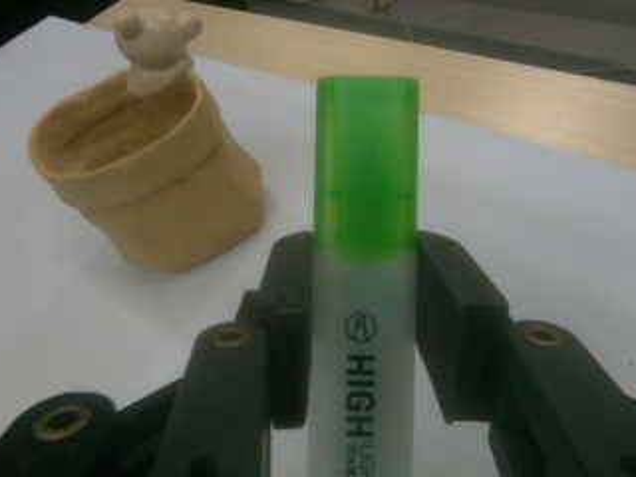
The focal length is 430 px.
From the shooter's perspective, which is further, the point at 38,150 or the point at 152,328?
the point at 152,328

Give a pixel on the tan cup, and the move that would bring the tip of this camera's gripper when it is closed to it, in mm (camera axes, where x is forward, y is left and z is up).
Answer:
[150,189], offset (60, 77, 26)

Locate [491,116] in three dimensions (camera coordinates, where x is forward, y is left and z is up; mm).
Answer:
(283, -115, 81)

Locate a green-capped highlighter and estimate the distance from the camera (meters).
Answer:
(366, 189), 0.091 meters

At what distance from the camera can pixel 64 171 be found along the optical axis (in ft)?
0.630

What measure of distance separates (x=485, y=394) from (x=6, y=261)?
28.6 centimetres

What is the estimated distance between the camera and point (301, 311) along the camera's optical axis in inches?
2.84

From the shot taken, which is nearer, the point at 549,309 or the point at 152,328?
the point at 549,309

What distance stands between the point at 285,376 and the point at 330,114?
0.176 feet

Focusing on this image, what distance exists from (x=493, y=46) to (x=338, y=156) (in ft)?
5.010

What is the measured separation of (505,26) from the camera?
142.3 cm

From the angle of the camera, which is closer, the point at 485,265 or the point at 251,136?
the point at 485,265

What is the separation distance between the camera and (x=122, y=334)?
0.728 feet

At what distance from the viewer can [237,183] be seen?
20.3 centimetres

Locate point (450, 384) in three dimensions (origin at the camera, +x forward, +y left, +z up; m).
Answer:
(0.077, -0.024, -0.026)

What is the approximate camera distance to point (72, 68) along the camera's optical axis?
368mm

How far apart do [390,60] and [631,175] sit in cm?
18.8

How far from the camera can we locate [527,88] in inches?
11.53

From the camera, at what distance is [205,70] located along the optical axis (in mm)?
337
